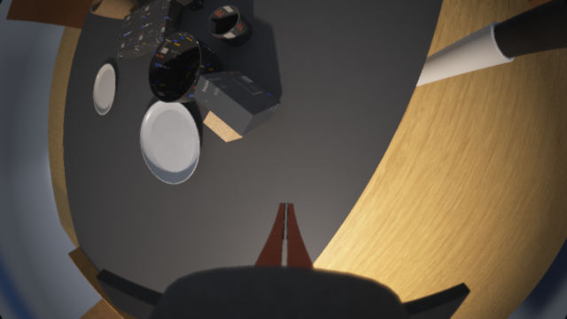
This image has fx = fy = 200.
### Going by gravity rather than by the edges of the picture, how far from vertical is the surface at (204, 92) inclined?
About 73°.

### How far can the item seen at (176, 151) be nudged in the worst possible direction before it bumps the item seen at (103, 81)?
About 16.1 centimetres.

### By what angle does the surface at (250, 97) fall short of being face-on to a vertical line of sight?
About 73°.

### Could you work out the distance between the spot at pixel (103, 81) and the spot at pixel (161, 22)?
About 32.2 centimetres.

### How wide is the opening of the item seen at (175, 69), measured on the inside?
About 11.0 centimetres.

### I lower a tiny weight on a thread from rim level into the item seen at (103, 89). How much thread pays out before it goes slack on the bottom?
About 1.0 centimetres.

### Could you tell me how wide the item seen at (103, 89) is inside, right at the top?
About 14.4 centimetres.

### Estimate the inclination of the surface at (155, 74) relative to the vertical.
About 2°.

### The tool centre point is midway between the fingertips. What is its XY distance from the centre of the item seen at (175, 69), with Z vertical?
About 24.4 centimetres.

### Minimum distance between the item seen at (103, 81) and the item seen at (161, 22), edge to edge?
About 6.6 centimetres.

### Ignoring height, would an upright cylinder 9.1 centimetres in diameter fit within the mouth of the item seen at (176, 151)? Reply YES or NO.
YES.

